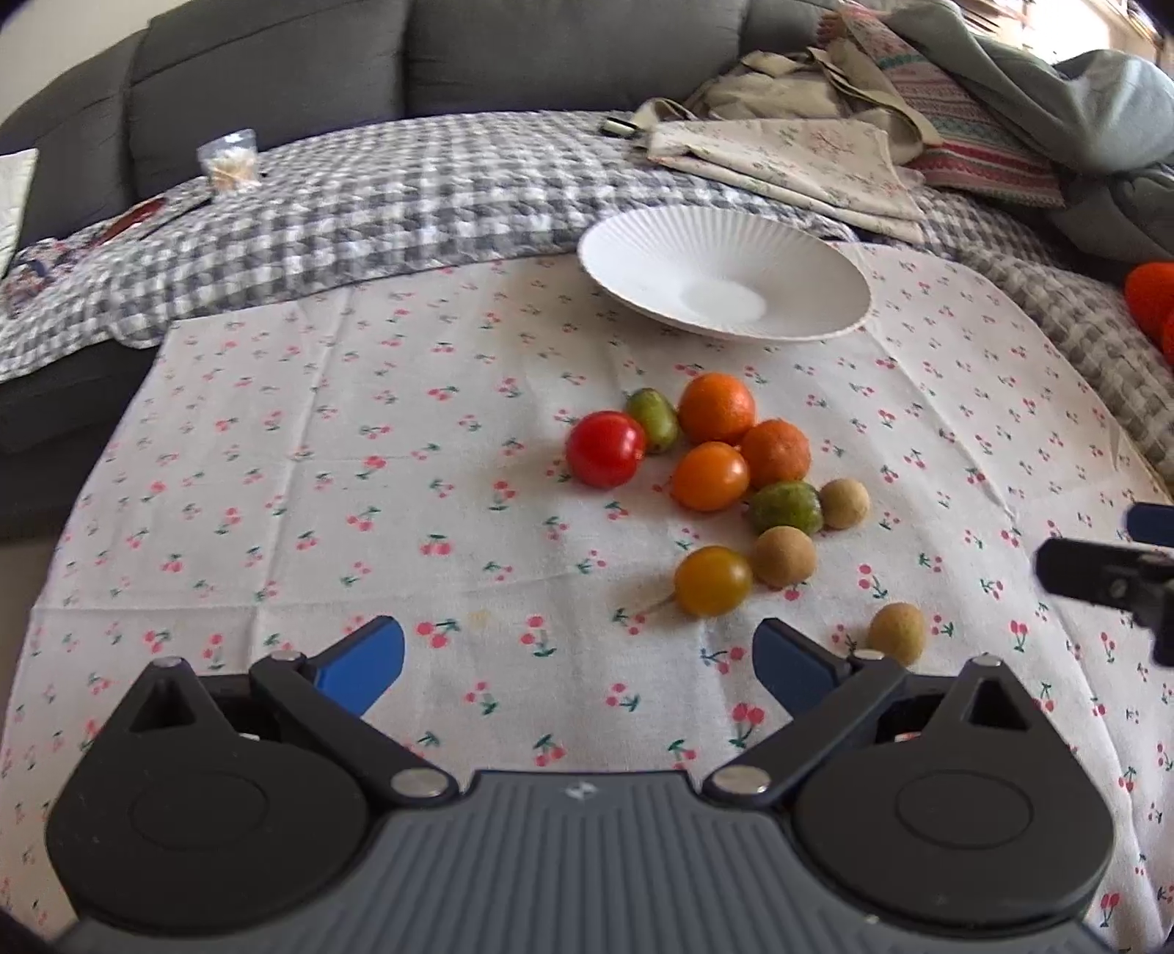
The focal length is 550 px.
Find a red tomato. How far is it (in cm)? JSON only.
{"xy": [605, 445], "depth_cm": 25.6}
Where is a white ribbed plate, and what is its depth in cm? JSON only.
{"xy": [719, 273], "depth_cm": 41.0}
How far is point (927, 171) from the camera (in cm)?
52.3
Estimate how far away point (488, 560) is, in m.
0.24
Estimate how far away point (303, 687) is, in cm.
8.0
